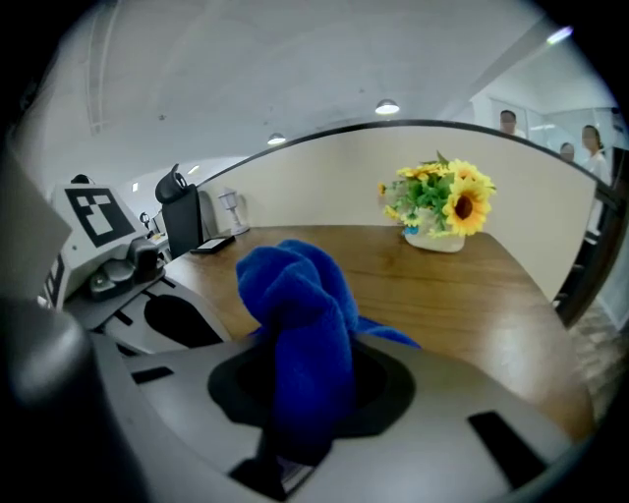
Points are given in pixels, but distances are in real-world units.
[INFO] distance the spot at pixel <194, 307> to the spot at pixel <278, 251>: 0.111 metres
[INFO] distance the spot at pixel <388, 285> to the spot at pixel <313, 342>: 0.173 metres
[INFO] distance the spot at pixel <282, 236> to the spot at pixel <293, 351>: 0.412 metres
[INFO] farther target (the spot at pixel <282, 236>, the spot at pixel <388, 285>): the spot at pixel <282, 236>
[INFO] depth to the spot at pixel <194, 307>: 0.116 metres
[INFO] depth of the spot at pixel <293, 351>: 0.066 metres
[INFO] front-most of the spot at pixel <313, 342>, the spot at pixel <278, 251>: the spot at pixel <313, 342>
